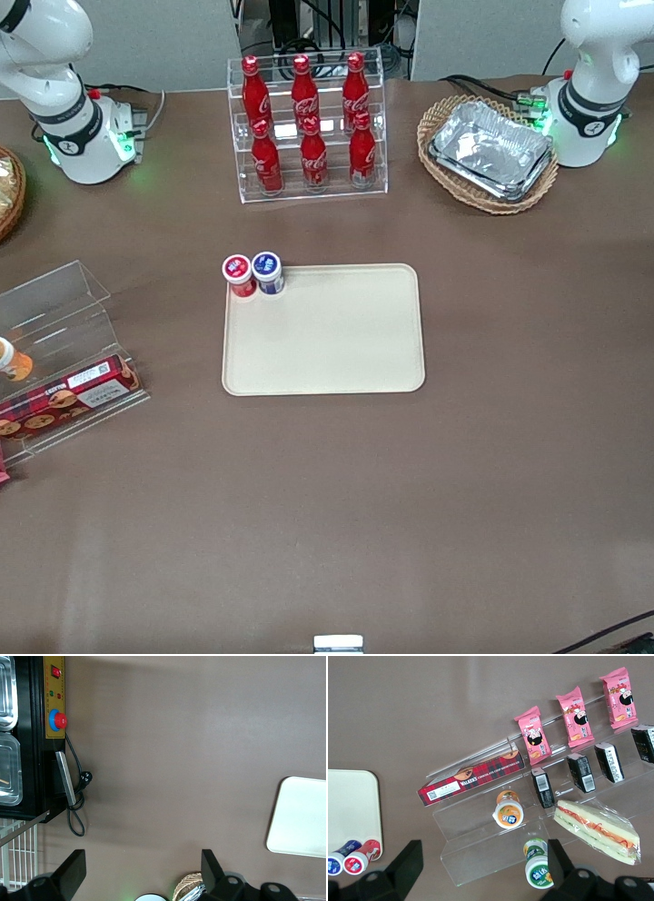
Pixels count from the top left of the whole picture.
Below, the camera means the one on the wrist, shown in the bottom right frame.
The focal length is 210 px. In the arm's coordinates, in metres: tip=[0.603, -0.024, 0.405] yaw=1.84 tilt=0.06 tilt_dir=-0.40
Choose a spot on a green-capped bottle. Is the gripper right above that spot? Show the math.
Green-capped bottle: at (538, 867)
Where the gripper would land: (502, 767)
Gap right in the picture: about 0.063 m
Gap up in the picture: about -0.151 m
Picture right, in the arm's axes = (cos(yaw), sin(yaw)) = (cos(1.84), sin(1.84)) = (-0.266, 0.964)
Picture up, in the arm's axes = (-sin(yaw), cos(yaw)) = (-0.964, -0.266)
Move = gap right * picture right + gap up * picture up = 0.063 * (-0.266, 0.964) + (-0.151) * (-0.964, -0.266) = (0.129, 0.101) m
New position = tip + move = (0.603, -0.024) + (0.129, 0.101) = (0.732, 0.077) m
Length of the move = sqrt(0.129^2 + 0.101^2) = 0.164 m
Lined up (within 0.02 m)? 0.164 >= 0.02, so no
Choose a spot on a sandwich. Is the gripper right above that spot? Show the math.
Sandwich: at (596, 825)
Where the gripper would land: (502, 767)
Gap right in the picture: about 0.164 m
Gap up in the picture: about -0.086 m
Picture right, in the arm's axes = (cos(yaw), sin(yaw)) = (cos(1.84), sin(1.84)) = (-0.266, 0.964)
Picture up, in the arm's axes = (-sin(yaw), cos(yaw)) = (-0.964, -0.266)
Move = gap right * picture right + gap up * picture up = 0.164 * (-0.266, 0.964) + (-0.086) * (-0.964, -0.266) = (0.039, 0.181) m
New position = tip + move = (0.603, -0.024) + (0.039, 0.181) = (0.642, 0.157) m
Length of the move = sqrt(0.039^2 + 0.181^2) = 0.185 m
Lined up (within 0.02 m)? 0.185 >= 0.02, so no
